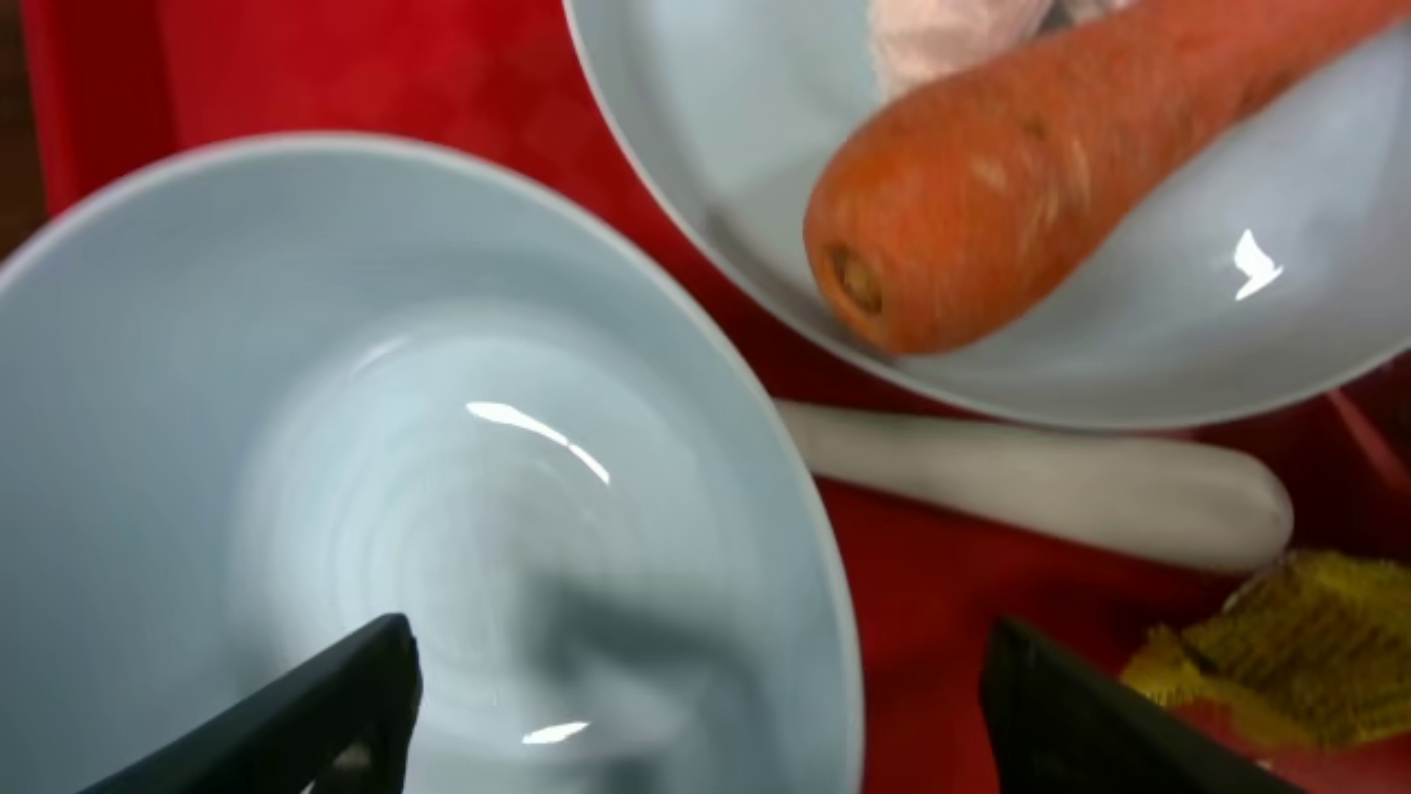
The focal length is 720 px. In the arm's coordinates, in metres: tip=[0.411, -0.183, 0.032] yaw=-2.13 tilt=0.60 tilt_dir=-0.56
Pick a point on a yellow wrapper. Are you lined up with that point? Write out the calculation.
Yellow wrapper: pixel (1301, 658)
Going straight down, the gripper lands at: (699, 626)
Offset right in the picture ≈ 0.084 m
Offset up in the picture ≈ 0.000 m
Picture right, in the arm's axes = (cos(yaw), sin(yaw)) = (cos(-2.13), sin(-2.13)) = (-0.531, -0.848)
Picture up, in the arm's axes = (-sin(yaw), cos(yaw)) = (0.848, -0.531)
Move = offset right × picture right + offset up × picture up = 0.084 × (-0.531, -0.848) + 0.000 × (0.848, -0.531) = (-0.045, -0.071) m
New position = tip + move = (0.411, -0.183) + (-0.045, -0.071) = (0.366, -0.254) m
Distance to move = √((-0.045)² + (-0.071)²) = 0.084 m
Lined up (within 0.02 m)? 0.084 ≥ 0.02, so no
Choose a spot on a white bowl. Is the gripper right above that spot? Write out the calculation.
White bowl: pixel (1231, 309)
Going straight down, the gripper lands at: (699, 626)
Offset right in the picture ≈ 0.101 m
Offset up in the picture ≈ 0.057 m
Picture right, in the arm's axes = (cos(yaw), sin(yaw)) = (cos(-2.13), sin(-2.13)) = (-0.531, -0.848)
Picture up, in the arm's axes = (-sin(yaw), cos(yaw)) = (0.848, -0.531)
Move = offset right × picture right + offset up × picture up = 0.101 × (-0.531, -0.848) + 0.057 × (0.848, -0.531) = (-0.005, -0.116) m
New position = tip + move = (0.411, -0.183) + (-0.005, -0.116) = (0.406, -0.299) m
Distance to move = √((-0.005)² + (-0.116)²) = 0.116 m
Lined up (within 0.02 m)? 0.116 ≥ 0.02, so no
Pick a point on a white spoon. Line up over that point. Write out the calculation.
White spoon: pixel (1178, 503)
Going straight down, the gripper lands at: (699, 626)
Offset right in the picture ≈ 0.085 m
Offset up in the picture ≈ 0.020 m
Picture right, in the arm's axes = (cos(yaw), sin(yaw)) = (cos(-2.13), sin(-2.13)) = (-0.531, -0.848)
Picture up, in the arm's axes = (-sin(yaw), cos(yaw)) = (0.848, -0.531)
Move = offset right × picture right + offset up × picture up = 0.085 × (-0.531, -0.848) + 0.020 × (0.848, -0.531) = (-0.028, -0.083) m
New position = tip + move = (0.411, -0.183) + (-0.028, -0.083) = (0.383, -0.266) m
Distance to move = √((-0.028)² + (-0.083)²) = 0.088 m
Lined up already (within 0.02 m)? 0.088 ≥ 0.02, so no
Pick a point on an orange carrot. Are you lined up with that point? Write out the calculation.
Orange carrot: pixel (986, 179)
Going straight down, the gripper lands at: (699, 626)
Offset right in the picture ≈ 0.038 m
Offset up in the picture ≈ 0.064 m
Picture right, in the arm's axes = (cos(yaw), sin(yaw)) = (cos(-2.13), sin(-2.13)) = (-0.531, -0.848)
Picture up, in the arm's axes = (-sin(yaw), cos(yaw)) = (0.848, -0.531)
Move = offset right × picture right + offset up × picture up = 0.038 × (-0.531, -0.848) + 0.064 × (0.848, -0.531) = (0.034, -0.066) m
New position = tip + move = (0.411, -0.183) + (0.034, -0.066) = (0.445, -0.249) m
Distance to move = √(0.034² + (-0.066)²) = 0.074 m
Lined up (within 0.02 m)? 0.074 ≥ 0.02, so no
